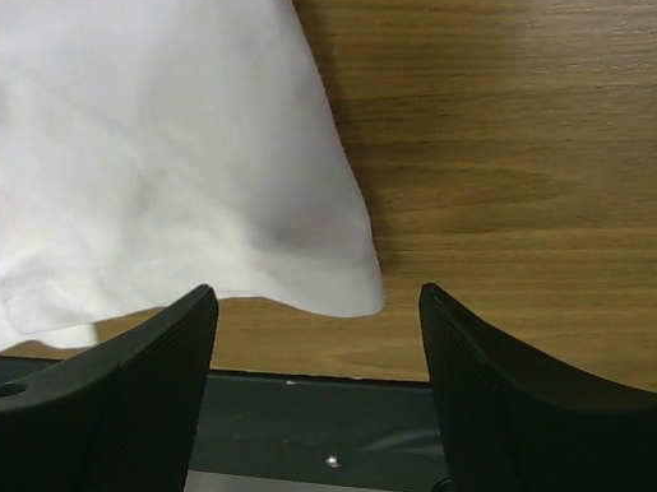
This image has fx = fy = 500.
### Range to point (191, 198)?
~16.2 centimetres

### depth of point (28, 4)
~12.3 centimetres

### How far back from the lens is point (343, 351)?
~22.3 centimetres

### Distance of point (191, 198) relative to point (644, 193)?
~13.7 centimetres

